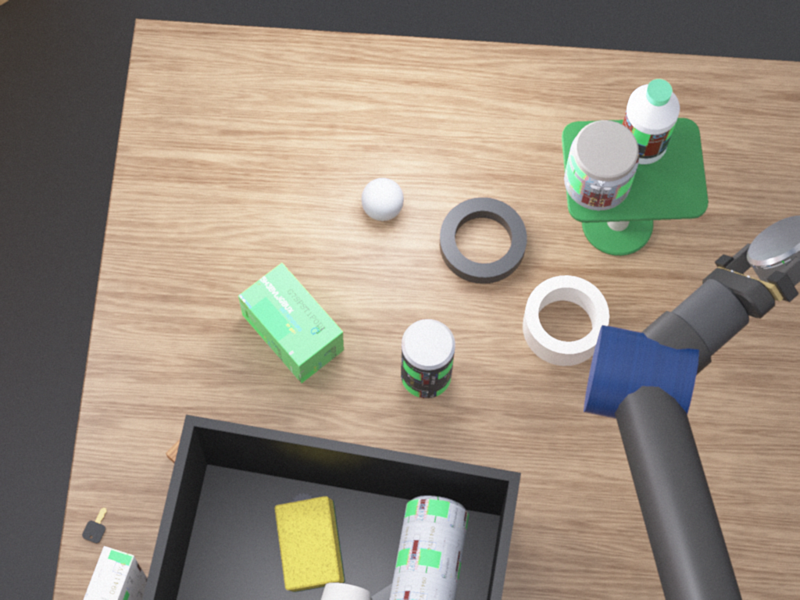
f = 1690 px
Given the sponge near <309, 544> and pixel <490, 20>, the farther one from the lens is pixel <490, 20>.
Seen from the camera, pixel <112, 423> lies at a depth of 217 centimetres.
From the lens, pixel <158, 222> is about 227 centimetres away.
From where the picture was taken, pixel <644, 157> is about 210 centimetres away.
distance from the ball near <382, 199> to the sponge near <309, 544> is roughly 47 centimetres
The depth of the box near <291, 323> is 215 centimetres.
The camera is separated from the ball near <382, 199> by 223 centimetres.
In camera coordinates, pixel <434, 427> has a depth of 217 centimetres.
